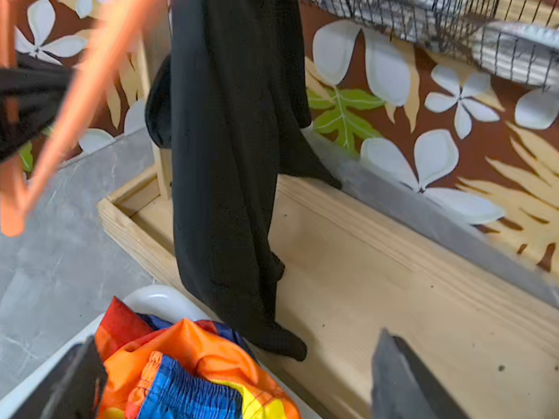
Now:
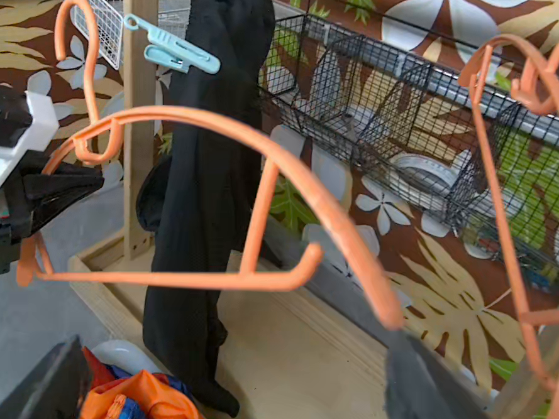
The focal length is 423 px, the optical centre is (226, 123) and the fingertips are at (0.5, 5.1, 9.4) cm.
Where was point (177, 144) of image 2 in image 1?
[178, 22]
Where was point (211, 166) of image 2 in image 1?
[233, 48]
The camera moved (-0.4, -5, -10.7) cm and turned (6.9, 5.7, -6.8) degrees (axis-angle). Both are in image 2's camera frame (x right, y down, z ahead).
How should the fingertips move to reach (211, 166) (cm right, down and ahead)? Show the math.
Same point in image 1: (233, 48)
Lens distortion: small, but non-square pixels can throw off triangulation
Estimated depth ~ 35.1 cm
Right of the camera ~ -1.3 cm
Down from the camera ~ 3.3 cm
Offset = (right, down, depth) - fingertips = (-1.3, 3.3, 35.1) - (0.5, 5.1, 9.4) = (-1.8, -1.8, 25.7) cm
Between the fingers? no
